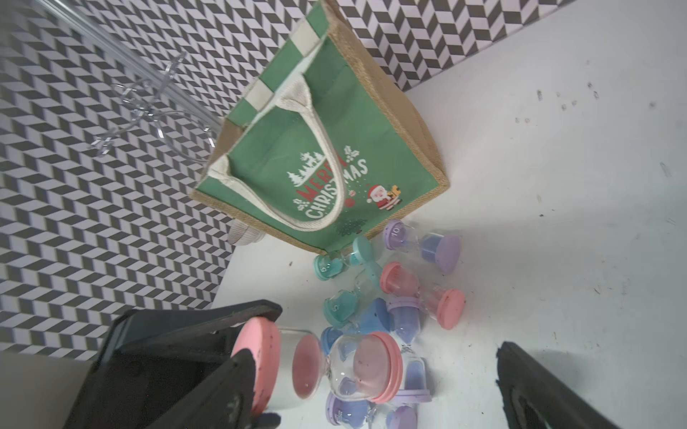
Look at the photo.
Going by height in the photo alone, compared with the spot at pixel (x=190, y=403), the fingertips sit higher.
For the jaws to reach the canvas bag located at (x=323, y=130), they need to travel 1.7 inches left, 2.3 inches up and 8.1 inches forward.
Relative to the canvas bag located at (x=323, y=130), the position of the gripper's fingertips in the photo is lower.
